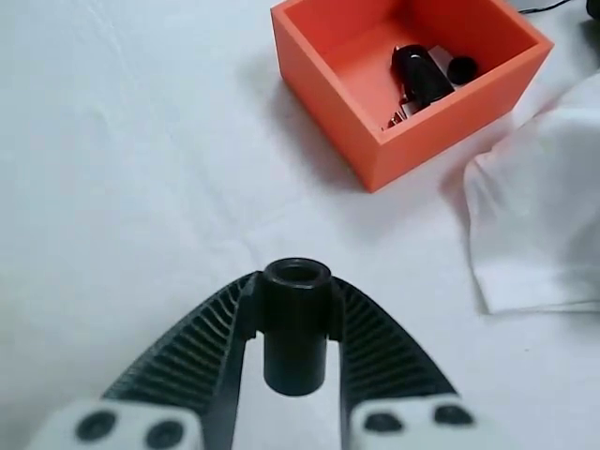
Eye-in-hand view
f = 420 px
The depth of the upright black sleeve located at (x=295, y=323) is 129 mm.
The depth of the spot at (x=215, y=196) is 234 mm.
The depth of the orange bin located at (x=375, y=141) is 186 mm.
